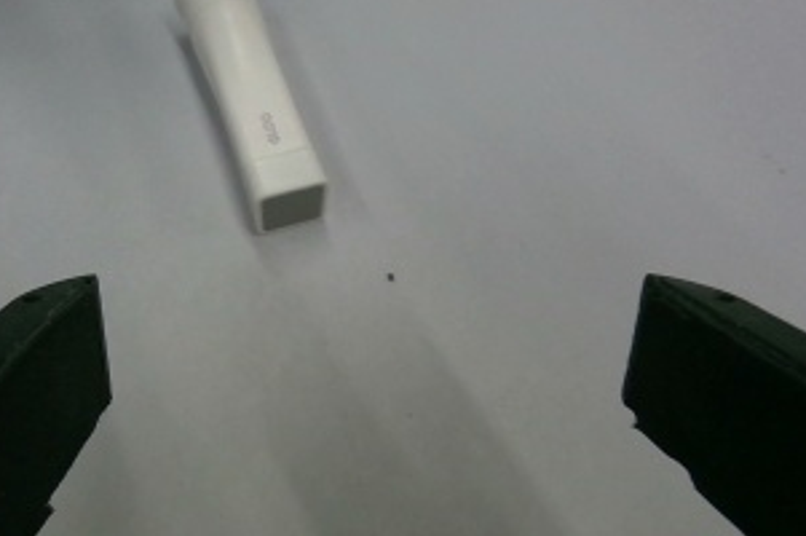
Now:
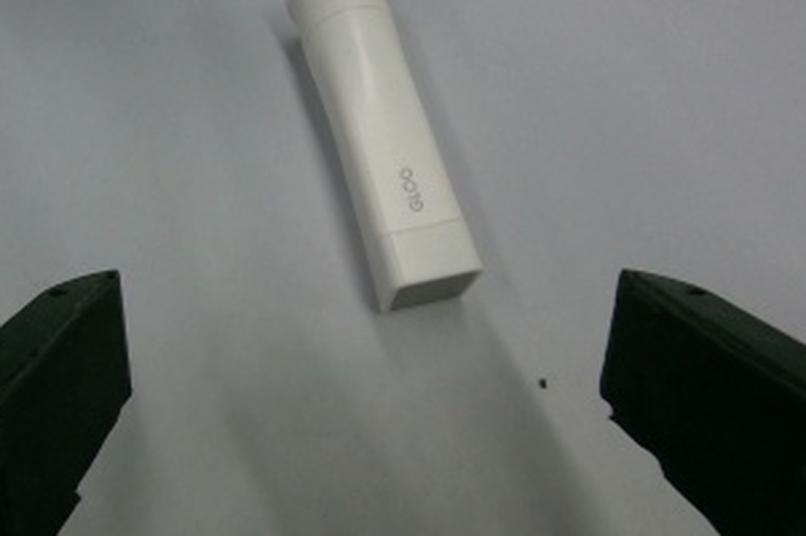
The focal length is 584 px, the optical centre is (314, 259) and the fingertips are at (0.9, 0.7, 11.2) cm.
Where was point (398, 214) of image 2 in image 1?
[259, 146]
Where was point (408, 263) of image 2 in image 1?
[267, 181]
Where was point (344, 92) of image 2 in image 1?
[218, 62]
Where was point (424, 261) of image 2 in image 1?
[280, 178]
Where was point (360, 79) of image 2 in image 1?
[229, 49]
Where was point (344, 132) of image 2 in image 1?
[221, 95]
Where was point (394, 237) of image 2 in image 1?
[257, 163]
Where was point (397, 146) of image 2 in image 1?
[259, 97]
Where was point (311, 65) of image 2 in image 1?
[196, 49]
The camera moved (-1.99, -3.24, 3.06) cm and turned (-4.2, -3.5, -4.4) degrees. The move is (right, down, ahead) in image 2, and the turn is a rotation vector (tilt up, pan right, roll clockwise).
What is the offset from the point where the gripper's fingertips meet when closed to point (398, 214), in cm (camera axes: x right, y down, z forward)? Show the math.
Same point in image 1: (259, 146)
Lens distortion: small
Corrected for the turn = (259, 146) rotated by (4.2, 3.5, 4.4) degrees = (305, 99)
Shift in y = 99 - 214 = -115 px
Pixels from centre = 99 - 259 = -160 px
Depth = (focal length * move down - pixels from centre * move ahead) / shift = (584 * (-3.24) - (-160) * 3.06) / (-115) = (-1892.16 - (-489.6)) / (-115) = -1402.56 / (-115) = 12.2 cm
Right of the camera = (x - centre x) * depth / focal length = (398 - 314) * 12.2 / 584 = 1.8 cm
Down from the camera = (y - centre y) * depth / focal length = (214 - 259) * 12.2 / 584 = -0.9 cm
From the fingertips = (right, down, depth) - fingertips = (1.8, -0.9, 12.2) - (0.9, 0.7, 11.2) = (0.9, -1.6, 1.0) cm
Would closing now pinch that exact spot? maybe
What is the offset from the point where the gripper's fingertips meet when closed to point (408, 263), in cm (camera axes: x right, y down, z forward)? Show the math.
Same point in image 1: (267, 181)
Lens distortion: small
Corrected for the turn = (267, 181) rotated by (4.2, 3.5, 4.4) degrees = (310, 135)
Shift in y = 135 - 263 = -128 px
Pixels from centre = 135 - 259 = -124 px
Depth = (focal length * move down - pixels from centre * move ahead) / shift = (584 * (-3.24) - (-124) * 3.06) / (-128) = (-1892.16 - (-379.44)) / (-128) = -1512.72 / (-128) = 11.8 cm
Right of the camera = (x - centre x) * depth / focal length = (408 - 314) * 11.8 / 584 = 1.9 cm
Down from the camera = (y - centre y) * depth / focal length = (263 - 259) * 11.8 / 584 = 0.1 cm
From the fingertips = (right, down, depth) - fingertips = (1.9, 0.1, 11.8) - (0.9, 0.7, 11.2) = (1.0, -0.6, 0.6) cm
Would closing now pinch that exact spot? maybe
